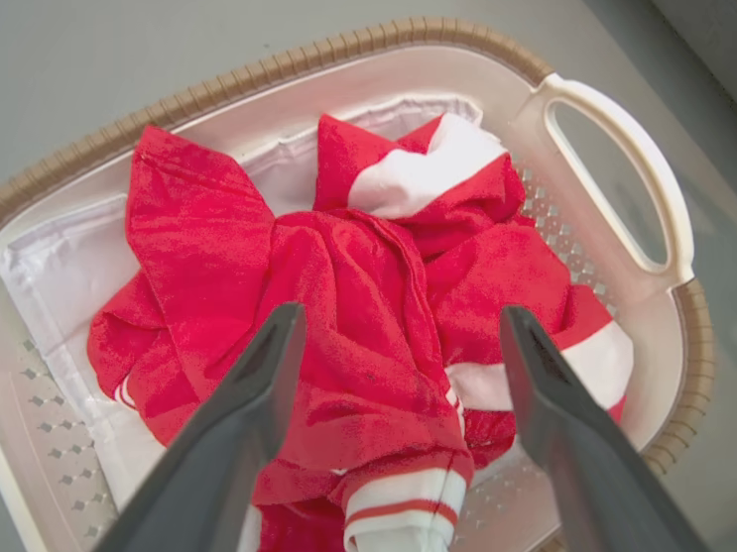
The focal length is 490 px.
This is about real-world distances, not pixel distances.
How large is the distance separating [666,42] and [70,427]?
0.547 m

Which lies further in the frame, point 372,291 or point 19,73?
point 19,73

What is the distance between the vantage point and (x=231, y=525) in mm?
70

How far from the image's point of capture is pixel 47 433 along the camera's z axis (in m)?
0.214

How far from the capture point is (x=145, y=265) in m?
0.210

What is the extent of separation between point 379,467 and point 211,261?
0.113 meters

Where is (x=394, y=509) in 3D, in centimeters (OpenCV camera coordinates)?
(0.9, 7.9, 16.0)

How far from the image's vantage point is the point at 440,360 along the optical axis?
0.709ft

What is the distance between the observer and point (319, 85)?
0.234 m

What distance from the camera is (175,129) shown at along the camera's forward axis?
0.698ft

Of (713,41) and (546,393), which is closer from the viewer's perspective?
(546,393)

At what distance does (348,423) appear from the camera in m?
0.177

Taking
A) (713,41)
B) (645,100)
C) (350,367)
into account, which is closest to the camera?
(350,367)

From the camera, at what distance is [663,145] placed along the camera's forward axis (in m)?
0.407

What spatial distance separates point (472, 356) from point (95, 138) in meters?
0.184

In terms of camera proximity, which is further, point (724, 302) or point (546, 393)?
point (724, 302)

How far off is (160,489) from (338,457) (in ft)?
0.401

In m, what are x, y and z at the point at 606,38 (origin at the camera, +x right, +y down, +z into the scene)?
(0.216, -0.216, 0.431)

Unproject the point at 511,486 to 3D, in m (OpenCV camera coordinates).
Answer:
(0.073, 0.107, 0.239)

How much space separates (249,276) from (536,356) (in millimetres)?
157

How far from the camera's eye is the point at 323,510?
21.1cm

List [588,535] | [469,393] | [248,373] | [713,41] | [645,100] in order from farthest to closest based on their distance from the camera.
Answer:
[645,100]
[713,41]
[469,393]
[248,373]
[588,535]
